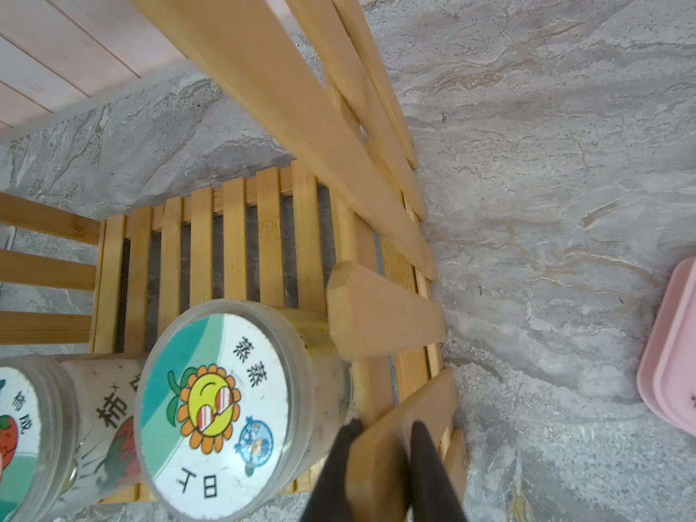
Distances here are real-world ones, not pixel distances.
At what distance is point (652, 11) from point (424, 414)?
0.291 meters

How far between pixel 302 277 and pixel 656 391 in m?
0.205

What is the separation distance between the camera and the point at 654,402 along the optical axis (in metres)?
0.167

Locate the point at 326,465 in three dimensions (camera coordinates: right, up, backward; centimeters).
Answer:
(-0.4, -4.2, -8.1)

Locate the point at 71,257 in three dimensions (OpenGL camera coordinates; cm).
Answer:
(-27.0, 0.5, -38.1)

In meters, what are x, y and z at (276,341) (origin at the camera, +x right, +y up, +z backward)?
(-0.029, -0.031, -0.157)

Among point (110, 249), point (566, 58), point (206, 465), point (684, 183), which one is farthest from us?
point (110, 249)

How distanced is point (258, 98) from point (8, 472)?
0.210m

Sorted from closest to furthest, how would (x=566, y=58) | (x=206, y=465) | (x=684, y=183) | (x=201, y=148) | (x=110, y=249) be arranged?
(x=206, y=465) < (x=684, y=183) < (x=566, y=58) < (x=110, y=249) < (x=201, y=148)

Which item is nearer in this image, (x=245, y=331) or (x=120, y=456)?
(x=245, y=331)

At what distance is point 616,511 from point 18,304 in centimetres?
52.7

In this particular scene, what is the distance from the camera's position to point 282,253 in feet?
0.865

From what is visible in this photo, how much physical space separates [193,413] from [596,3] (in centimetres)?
34.1

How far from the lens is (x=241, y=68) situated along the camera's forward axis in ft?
0.210

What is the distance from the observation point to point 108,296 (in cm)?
30.5

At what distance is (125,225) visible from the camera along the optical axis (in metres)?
0.317

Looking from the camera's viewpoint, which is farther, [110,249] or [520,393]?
[110,249]

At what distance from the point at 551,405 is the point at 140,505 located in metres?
0.303

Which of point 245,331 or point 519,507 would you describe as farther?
point 519,507

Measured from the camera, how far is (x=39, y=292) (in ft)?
1.276

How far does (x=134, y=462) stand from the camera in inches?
8.55

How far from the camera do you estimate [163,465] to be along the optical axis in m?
0.157

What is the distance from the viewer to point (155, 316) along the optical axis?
30.0 centimetres
